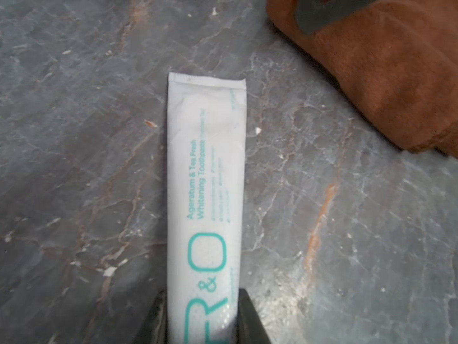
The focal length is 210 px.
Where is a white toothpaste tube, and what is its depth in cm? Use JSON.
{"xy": [207, 101], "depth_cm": 12.9}
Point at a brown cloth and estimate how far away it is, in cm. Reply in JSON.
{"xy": [407, 55], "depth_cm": 12.5}
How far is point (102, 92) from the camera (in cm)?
12.4
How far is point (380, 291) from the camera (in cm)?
11.5
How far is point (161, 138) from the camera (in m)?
0.12
